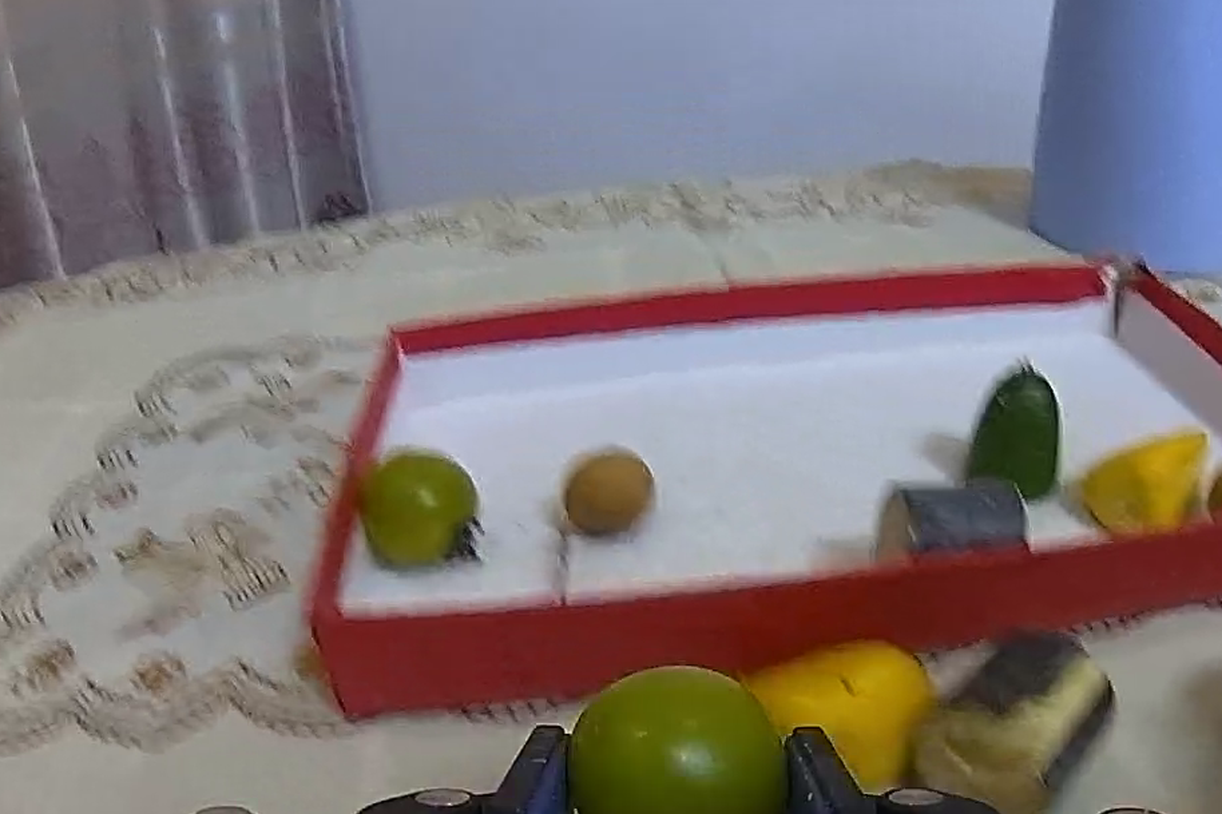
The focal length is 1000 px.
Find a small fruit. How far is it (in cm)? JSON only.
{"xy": [415, 499], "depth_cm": 28.1}
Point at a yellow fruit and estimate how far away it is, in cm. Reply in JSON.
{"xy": [1142, 487], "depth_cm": 28.2}
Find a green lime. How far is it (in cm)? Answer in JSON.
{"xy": [674, 758], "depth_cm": 13.2}
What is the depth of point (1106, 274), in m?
0.41
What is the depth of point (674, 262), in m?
0.54
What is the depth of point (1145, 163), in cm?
49.8
